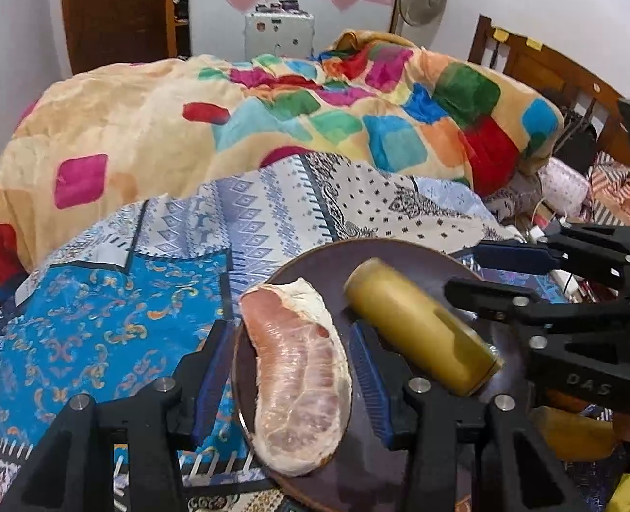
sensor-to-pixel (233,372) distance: 14.8 cm
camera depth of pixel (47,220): 30.0 cm
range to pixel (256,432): 12.1 cm
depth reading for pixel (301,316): 17.0 cm
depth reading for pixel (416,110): 59.7 cm
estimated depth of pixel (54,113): 33.6 cm
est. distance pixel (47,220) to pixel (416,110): 74.3 cm
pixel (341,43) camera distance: 84.1 cm
